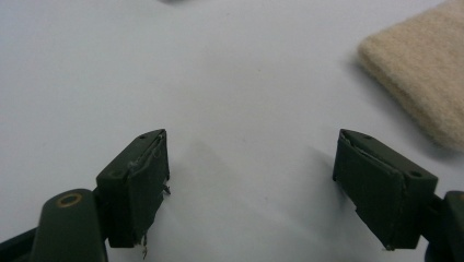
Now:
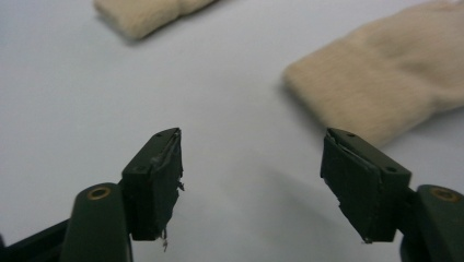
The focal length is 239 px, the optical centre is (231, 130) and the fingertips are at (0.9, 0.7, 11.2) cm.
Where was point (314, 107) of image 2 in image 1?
[406, 88]
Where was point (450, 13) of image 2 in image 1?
out of view
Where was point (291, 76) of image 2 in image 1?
[372, 50]
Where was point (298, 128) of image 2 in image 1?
[378, 112]
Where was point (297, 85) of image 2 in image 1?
[381, 61]
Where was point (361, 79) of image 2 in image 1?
out of view
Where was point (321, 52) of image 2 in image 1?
[410, 24]
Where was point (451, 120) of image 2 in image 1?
out of view
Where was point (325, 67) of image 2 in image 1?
[418, 41]
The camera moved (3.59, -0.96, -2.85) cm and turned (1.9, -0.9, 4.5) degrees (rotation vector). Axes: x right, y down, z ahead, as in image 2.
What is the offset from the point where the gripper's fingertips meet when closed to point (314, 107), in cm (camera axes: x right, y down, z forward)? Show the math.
Same point in image 1: (406, 88)
Lens distortion: small
With the camera's turn undone = (406, 88) rotated by (-1.9, 0.9, -4.5) degrees = (407, 82)
Shift in x = 407 - 314 = 93 px
Pixels from centre = 407 - 231 = 176 px
Depth = (focal length * move right - pixels from centre * move ahead) / shift = (239 * 3.59 - 176 * (-2.85)) / 93 = (858.01 - (-501.6)) / 93 = 1359.61 / 93 = 14.6 cm
Right of the camera = (x - centre x) * depth / focal length = (314 - 231) * 14.6 / 239 = 5.1 cm
Down from the camera = (y - centre y) * depth / focal length = (107 - 130) * 14.6 / 239 = -1.4 cm
From the fingertips = (right, down, depth) - fingertips = (5.1, -1.4, 14.6) - (0.9, 0.7, 11.2) = (4.2, -2.1, 3.4) cm
Between the fingers? no
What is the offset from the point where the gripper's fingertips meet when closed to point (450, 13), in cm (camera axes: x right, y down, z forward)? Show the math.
Same point in image 1: out of view, so can't triangulate
Depth by eye: about 14.6 cm
Right of the camera = (x - centre x) * depth / focal length = (450 - 231) * 14.6 / 239 = 13.4 cm
Down from the camera = (y - centre y) * depth / focal length = (13 - 130) * 14.6 / 239 = -7.1 cm
From the fingertips = (right, down, depth) - fingertips = (13.4, -7.1, 14.6) - (0.9, 0.7, 11.2) = (12.5, -7.8, 3.4) cm
Between the fingers? no
